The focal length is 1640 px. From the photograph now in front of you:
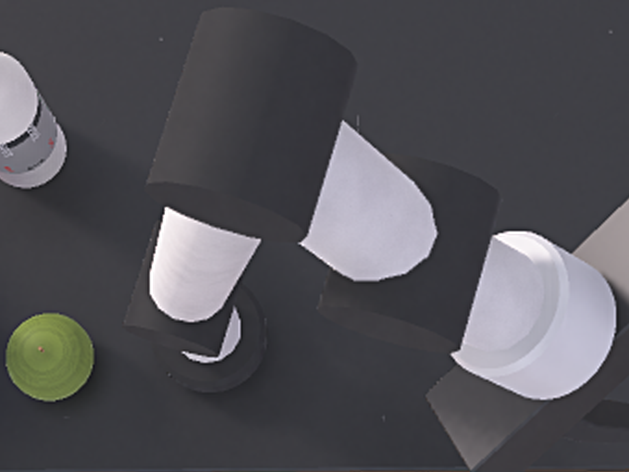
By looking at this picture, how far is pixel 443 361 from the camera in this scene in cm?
119.9

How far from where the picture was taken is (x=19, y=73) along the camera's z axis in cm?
109.9

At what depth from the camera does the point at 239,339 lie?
117.1 centimetres

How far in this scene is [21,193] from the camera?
1235 millimetres

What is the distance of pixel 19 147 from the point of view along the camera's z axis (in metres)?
1.142

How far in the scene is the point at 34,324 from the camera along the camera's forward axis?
115.9cm

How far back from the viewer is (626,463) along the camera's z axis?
46.42 inches

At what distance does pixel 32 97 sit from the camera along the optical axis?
111.2 cm

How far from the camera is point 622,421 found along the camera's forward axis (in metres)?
0.870
